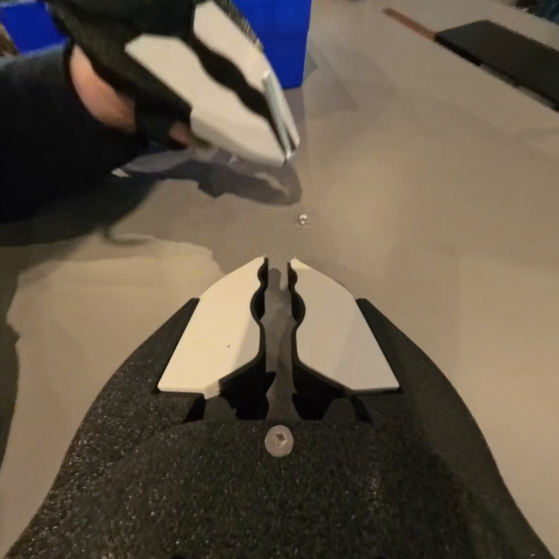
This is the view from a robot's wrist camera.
The bolt at 277,106 — depth? -> Roughly 12.7 cm.
Please tell me the depth of the black mat at 499,60 as seen from the camera. -> It's 30.8 cm away.
Compute the depth of the grey table at 423,242 in camera coordinates. -> The camera is 18.9 cm from the grey table at 423,242.
Tell me which of pixel 254,141 and the small silver nut at 303,219 sits nearer to the lens. -> The nearer one is pixel 254,141.
What's nearer the camera in this picture, pixel 431,276 or pixel 278,91? -> Pixel 278,91 is in front.
